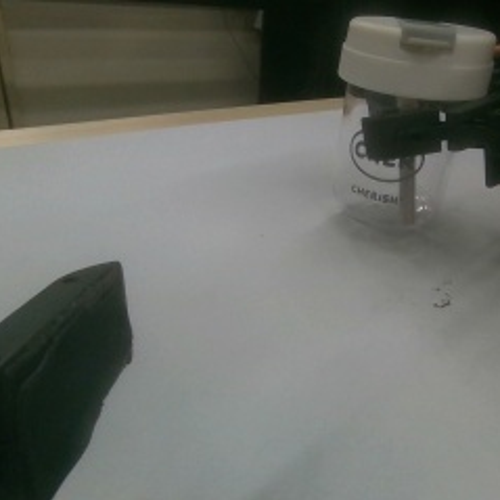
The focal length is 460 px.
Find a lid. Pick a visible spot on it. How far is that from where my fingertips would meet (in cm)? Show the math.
Where the fingertips would meet: at (327, 281), depth ≈ 11.4 cm
Lid: at (417, 59), depth ≈ 22.5 cm
Ahead = object depth - fingertip depth = 22.5 - 11.4 = 11.1 cm
Right of the fingertips ≈ 5.4 cm
Down from the fingertips ≈ -10.3 cm
Straight-line distance = √(ahead² + right² + down²) = √(11.1² + 5.4² + (-10.3)²) = 16.1 cm
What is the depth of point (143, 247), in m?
0.261
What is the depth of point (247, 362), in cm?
19.7
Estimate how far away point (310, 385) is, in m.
0.189
